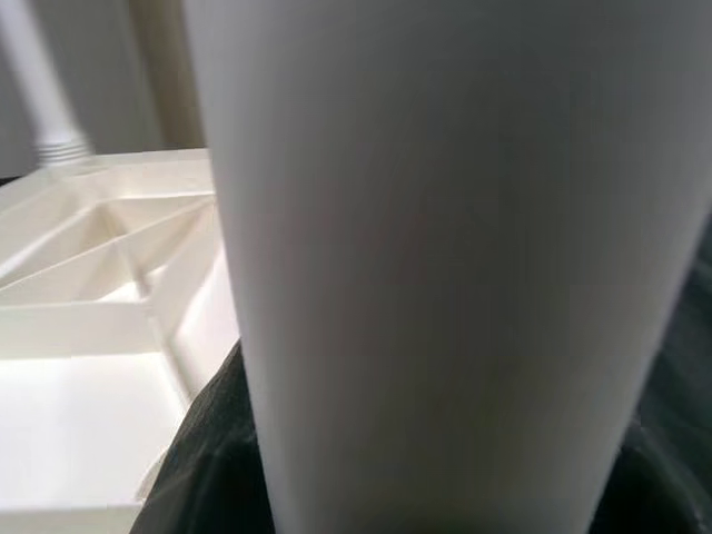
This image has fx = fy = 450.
### i need the depth for pixel 253,442
6.0 cm

### camera to pixel 651,57 distance pls
4.2 cm

### What's the depth of pixel 536,131 in this frame?
4.2 cm

### Out of pixel 526,78 and pixel 272,510, which is closer in?
pixel 526,78

### How much is the distance from pixel 310,315 to pixel 659,83?
4.3 cm

### Pixel 536,131 to pixel 651,57, how far?
1.3 cm

### What is the Euclidean distance between pixel 272,510 and pixel 526,78?
6.5 cm

### Depth of pixel 659,83 from the viewer?
4.3 cm

